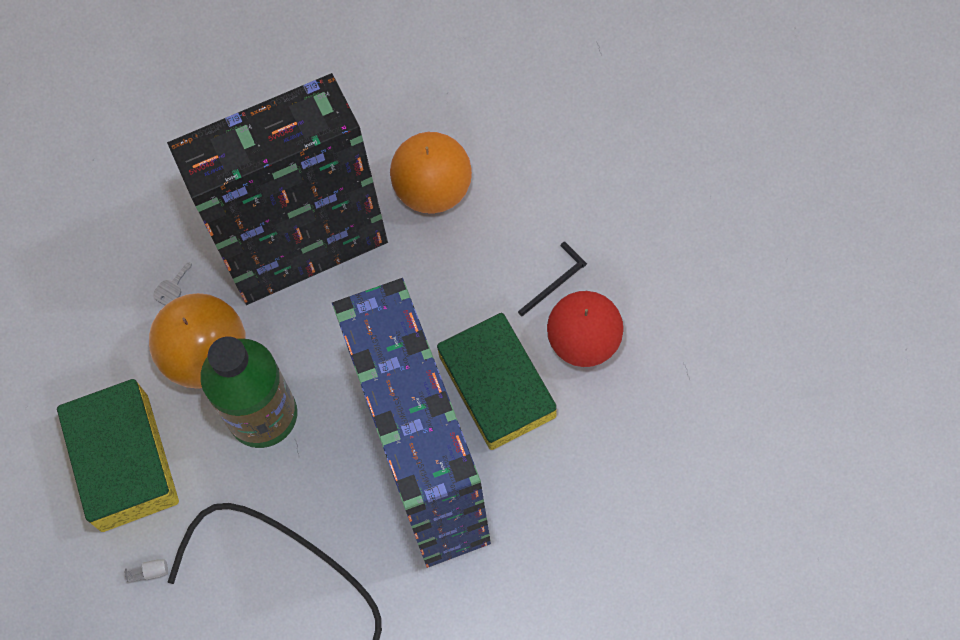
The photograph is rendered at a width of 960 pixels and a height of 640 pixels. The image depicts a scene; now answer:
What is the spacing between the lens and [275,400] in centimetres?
111.0

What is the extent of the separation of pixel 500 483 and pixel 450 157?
298mm

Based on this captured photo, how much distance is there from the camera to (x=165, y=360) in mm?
1146

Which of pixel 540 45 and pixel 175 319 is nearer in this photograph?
pixel 175 319

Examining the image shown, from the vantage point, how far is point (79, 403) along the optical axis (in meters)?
1.16

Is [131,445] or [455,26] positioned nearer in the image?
[131,445]

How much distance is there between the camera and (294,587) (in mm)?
1126

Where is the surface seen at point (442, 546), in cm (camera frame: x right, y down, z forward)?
(-3.0, 18.4, 108.2)

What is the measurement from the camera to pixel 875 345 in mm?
1188

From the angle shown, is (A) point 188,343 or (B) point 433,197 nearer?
(A) point 188,343

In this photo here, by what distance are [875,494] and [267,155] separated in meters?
0.58

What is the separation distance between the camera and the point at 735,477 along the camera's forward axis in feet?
3.76

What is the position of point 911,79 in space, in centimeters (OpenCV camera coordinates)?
(42.0, -23.4, 129.5)

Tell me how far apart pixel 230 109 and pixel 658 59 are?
0.43m

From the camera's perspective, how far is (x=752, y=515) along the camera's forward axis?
113.2 centimetres

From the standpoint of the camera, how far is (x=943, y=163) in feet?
4.12

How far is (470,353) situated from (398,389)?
195mm
